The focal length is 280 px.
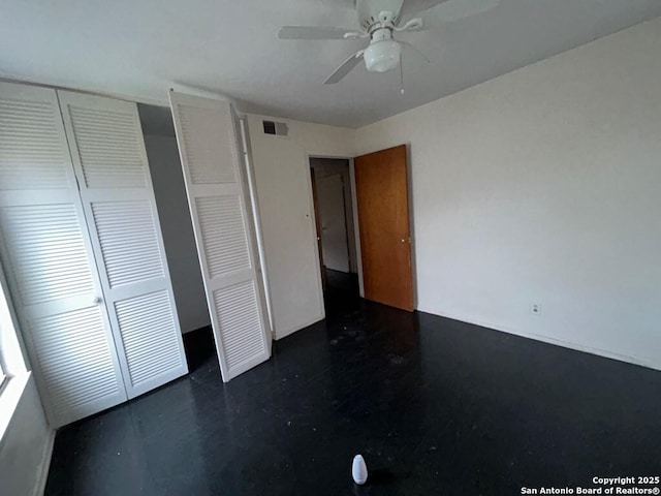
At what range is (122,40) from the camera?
1.48 meters

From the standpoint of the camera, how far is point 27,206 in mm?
1752

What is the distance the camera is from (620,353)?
6.96 feet

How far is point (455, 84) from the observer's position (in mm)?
2463

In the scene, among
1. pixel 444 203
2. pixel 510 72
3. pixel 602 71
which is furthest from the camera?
pixel 444 203

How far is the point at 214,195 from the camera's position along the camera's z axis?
223 cm

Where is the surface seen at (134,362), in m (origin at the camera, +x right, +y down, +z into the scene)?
(-1.52, 0.88, 2.16)

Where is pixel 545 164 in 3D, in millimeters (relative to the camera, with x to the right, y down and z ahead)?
(1760, -680, 2275)

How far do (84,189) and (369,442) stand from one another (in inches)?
97.8

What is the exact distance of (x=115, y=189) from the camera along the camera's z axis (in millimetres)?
2047

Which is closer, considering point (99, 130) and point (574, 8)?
point (574, 8)

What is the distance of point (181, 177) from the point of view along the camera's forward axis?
322 centimetres

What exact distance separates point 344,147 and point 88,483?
3.61m

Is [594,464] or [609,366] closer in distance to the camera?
[594,464]

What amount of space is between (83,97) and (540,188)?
3523 millimetres

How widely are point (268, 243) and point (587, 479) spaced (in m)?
2.70

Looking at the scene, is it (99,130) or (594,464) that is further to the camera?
(99,130)

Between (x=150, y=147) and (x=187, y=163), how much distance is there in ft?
4.36

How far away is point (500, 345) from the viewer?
2496mm

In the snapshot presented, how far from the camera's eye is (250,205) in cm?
278

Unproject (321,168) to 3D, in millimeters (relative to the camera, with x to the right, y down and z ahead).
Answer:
(-174, -1568, 5523)

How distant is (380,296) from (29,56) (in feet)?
11.9

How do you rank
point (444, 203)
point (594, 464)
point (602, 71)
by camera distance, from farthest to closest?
1. point (444, 203)
2. point (602, 71)
3. point (594, 464)
